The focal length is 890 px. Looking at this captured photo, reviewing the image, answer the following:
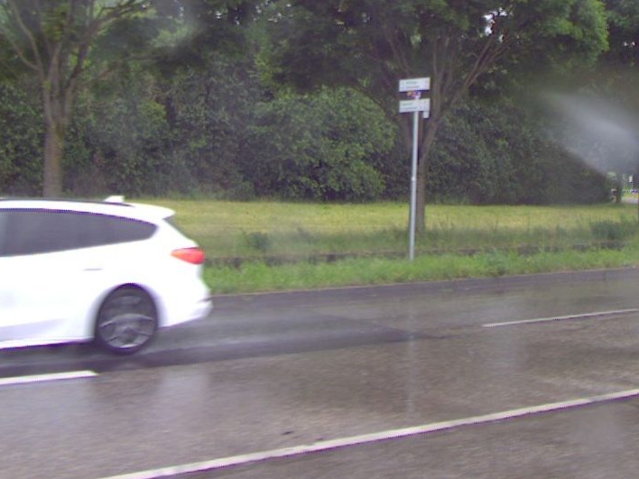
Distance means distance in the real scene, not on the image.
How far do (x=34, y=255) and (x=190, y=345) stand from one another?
69.7 inches

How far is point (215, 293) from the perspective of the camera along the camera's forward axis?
29.6 ft

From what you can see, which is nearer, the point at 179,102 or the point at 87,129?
the point at 87,129

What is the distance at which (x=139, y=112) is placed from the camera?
5069cm

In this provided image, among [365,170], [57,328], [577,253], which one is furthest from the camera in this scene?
[365,170]

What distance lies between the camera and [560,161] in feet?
228

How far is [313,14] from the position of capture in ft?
64.3

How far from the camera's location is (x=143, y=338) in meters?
8.61

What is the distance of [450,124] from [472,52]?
127 ft

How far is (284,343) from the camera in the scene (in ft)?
30.9

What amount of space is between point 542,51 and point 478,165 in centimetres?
3982

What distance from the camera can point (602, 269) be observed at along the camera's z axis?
1745cm

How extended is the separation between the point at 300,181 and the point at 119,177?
11605mm

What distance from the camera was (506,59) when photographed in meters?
22.8

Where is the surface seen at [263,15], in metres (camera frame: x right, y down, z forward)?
(-1.31, -4.93, 20.09)

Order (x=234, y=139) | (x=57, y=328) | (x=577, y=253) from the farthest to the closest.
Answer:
(x=234, y=139)
(x=577, y=253)
(x=57, y=328)

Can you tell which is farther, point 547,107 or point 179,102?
point 179,102

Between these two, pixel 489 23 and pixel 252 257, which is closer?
pixel 252 257

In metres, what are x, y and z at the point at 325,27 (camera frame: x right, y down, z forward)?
(0.12, -4.75, 20.43)

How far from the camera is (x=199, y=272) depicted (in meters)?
8.90

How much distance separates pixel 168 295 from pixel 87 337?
2.88 ft

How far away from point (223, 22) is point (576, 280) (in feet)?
28.3

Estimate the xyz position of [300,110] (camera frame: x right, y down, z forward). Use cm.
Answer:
(-111, -739, 5248)
